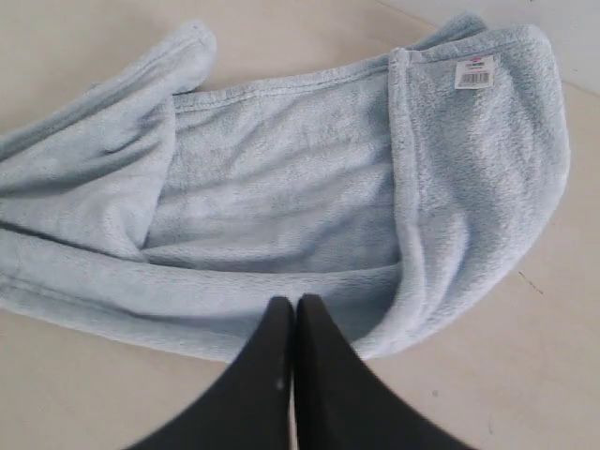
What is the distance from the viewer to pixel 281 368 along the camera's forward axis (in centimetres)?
8.2

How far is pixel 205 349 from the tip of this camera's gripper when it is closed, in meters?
0.215

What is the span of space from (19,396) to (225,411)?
0.321 m

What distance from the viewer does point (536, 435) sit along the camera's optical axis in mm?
299

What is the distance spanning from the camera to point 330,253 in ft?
1.204

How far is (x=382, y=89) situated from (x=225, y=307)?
25.8cm

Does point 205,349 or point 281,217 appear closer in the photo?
point 205,349

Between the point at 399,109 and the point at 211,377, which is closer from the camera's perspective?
the point at 211,377

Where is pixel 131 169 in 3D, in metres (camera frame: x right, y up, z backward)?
(-0.147, 0.033, -0.409)

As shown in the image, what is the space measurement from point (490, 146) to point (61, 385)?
14.24 inches

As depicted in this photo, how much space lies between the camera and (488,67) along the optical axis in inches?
15.79

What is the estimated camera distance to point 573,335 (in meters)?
0.335

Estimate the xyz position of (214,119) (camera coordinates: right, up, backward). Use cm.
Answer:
(-8.1, 8.4, -44.7)

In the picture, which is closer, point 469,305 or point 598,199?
point 469,305

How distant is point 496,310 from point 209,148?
0.905ft

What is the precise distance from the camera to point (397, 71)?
0.429 metres

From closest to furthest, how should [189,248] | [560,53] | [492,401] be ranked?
[492,401]
[189,248]
[560,53]

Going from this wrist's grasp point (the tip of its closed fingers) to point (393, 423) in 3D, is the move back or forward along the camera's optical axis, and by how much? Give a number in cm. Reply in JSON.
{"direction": "back", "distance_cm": 5.4}

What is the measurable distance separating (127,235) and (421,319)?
236 mm

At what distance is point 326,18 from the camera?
0.545 metres

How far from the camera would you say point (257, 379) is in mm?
78

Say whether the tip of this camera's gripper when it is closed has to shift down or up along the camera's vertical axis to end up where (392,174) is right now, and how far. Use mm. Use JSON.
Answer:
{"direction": "up", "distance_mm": 60}

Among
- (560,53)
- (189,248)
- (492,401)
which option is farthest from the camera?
(560,53)

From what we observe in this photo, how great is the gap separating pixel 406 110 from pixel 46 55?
38.1 cm

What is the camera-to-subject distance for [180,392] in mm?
315

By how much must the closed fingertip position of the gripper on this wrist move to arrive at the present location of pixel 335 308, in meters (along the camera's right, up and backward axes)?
(0.027, -0.042, -0.212)

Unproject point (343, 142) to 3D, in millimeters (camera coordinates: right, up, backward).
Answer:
(42, 60, -430)
